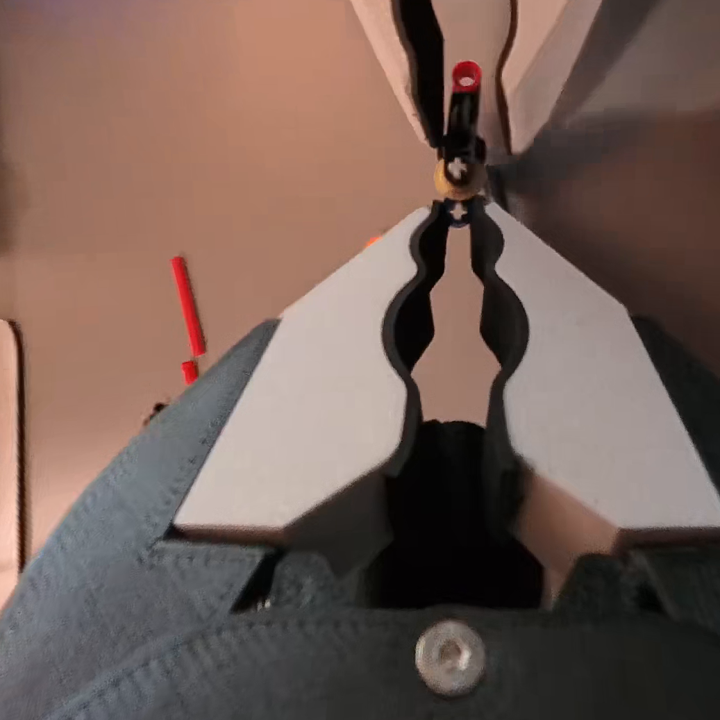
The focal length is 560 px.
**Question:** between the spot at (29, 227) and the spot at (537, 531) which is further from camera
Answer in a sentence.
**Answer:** Of the pair the spot at (29, 227) and the spot at (537, 531), the one farther out is the spot at (29, 227).

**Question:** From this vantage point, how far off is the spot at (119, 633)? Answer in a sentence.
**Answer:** Relative to the camera, the spot at (119, 633) sits at a depth of 64 mm.

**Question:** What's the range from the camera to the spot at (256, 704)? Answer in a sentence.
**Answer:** The picture puts the spot at (256, 704) at a depth of 54 mm.

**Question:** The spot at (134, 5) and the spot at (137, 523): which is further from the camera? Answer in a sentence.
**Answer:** Given the spot at (134, 5) and the spot at (137, 523), the farther one from the lens is the spot at (134, 5).

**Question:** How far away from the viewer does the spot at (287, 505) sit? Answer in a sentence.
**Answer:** From the look of it, the spot at (287, 505) is 72 mm from the camera.

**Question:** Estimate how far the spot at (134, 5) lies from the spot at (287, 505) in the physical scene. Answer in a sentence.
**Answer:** The straight-line distance between the spot at (287, 505) and the spot at (134, 5) is 318 mm.

